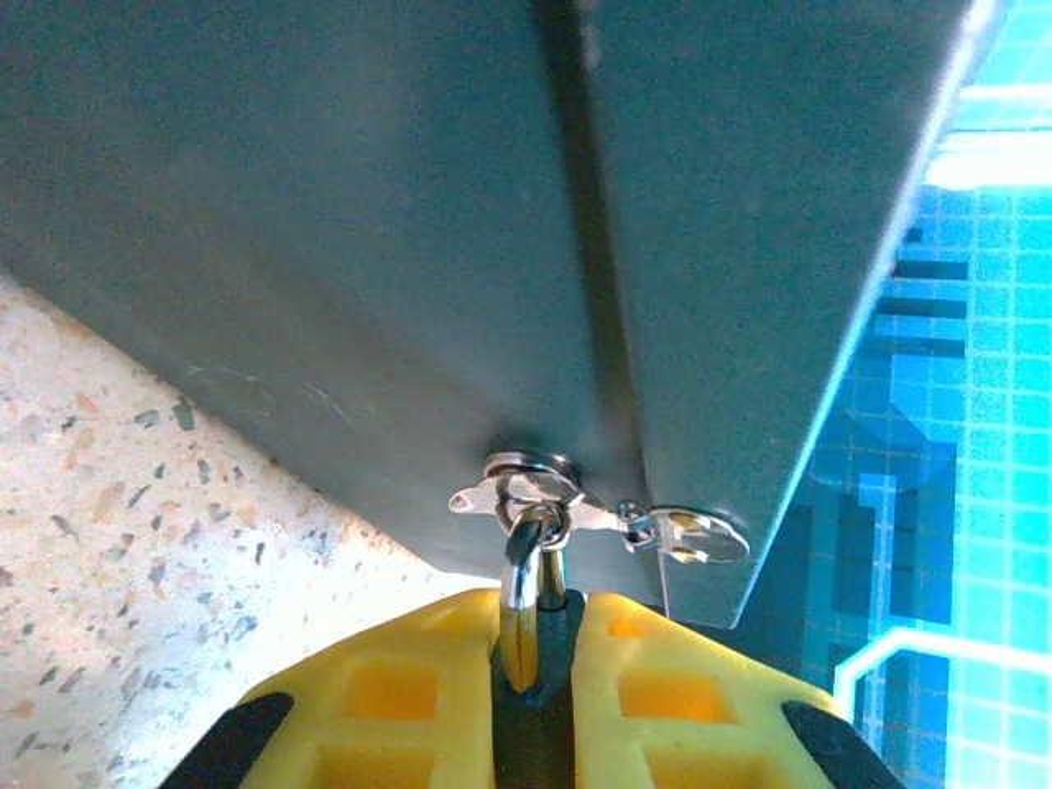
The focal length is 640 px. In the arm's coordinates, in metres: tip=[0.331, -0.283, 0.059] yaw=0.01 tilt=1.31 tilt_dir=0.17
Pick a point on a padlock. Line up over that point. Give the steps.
Padlock: pixel (523, 579)
Spot straight below the gripper: (259, 575)
Offset right in the image ≈ -0.011 m (measured parallel to the ground, though from here the point appears right of the landing spot)
Offset up in the image ≈ 0.016 m
Image right, in the arm's axes = (cos(yaw), sin(yaw)) = (cos(0.01), sin(0.01)) = (1.000, 0.010)
Image up, in the arm's axes = (-sin(yaw), cos(yaw)) = (-0.010, 1.000)
Move = offset right × image right + offset up × image up = -0.011 × (1.000, 0.010) + 0.016 × (-0.010, 1.000) = (-0.011, 0.016) m
New position = tip + move = (0.331, -0.283) + (-0.011, 0.016) = (0.320, -0.267) m
Distance to move = √((-0.011)² + 0.016²) = 0.019 m
Lined up already (within 0.02 m)? 0.019 < 0.02, so yes
